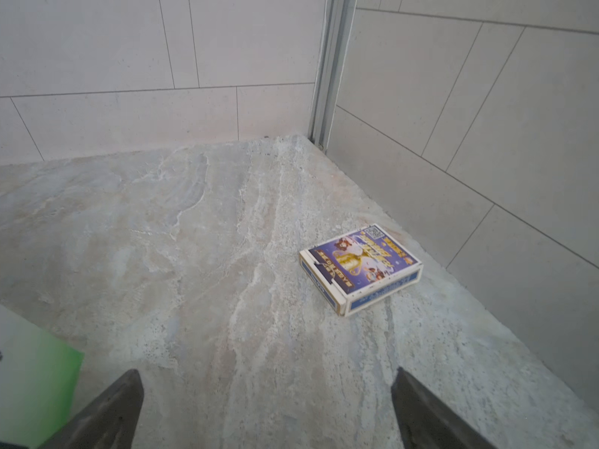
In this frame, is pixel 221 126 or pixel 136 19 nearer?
pixel 136 19

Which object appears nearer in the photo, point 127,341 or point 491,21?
point 127,341

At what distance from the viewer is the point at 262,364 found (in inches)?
6.63

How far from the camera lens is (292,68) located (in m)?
0.444

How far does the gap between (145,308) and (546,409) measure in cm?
28.6

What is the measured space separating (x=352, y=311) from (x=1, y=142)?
49.5 centimetres

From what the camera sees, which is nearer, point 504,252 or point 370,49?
point 504,252

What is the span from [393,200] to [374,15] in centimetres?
21.6

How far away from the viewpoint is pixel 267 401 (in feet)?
0.498

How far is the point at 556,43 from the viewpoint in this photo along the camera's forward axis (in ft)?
0.654

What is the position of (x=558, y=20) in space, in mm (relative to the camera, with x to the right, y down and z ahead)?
(166, -124, 198)

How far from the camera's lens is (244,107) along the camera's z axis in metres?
0.444

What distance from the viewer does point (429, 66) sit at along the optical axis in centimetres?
28.6

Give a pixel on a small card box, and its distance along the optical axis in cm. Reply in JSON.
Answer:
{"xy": [361, 266], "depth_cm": 22.6}

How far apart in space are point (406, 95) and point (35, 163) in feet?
1.685

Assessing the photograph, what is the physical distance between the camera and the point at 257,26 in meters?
0.392

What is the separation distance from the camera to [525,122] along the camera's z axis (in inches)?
8.65

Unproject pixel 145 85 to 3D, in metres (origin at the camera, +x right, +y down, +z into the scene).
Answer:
(-0.231, -0.193, 0.356)
